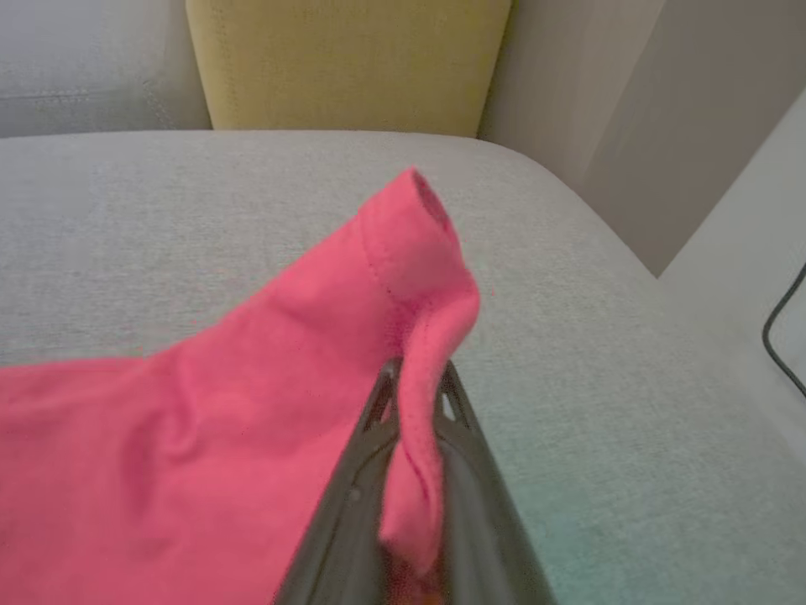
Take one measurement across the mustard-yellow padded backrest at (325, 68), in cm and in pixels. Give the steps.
Actual size ≈ 30.2 cm
Opposite edges: (200, 68), (493, 68)
Size in the image = 493 − 200 = 293 px
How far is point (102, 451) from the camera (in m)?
0.12
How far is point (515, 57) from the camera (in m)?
0.43
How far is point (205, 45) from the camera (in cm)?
38.4
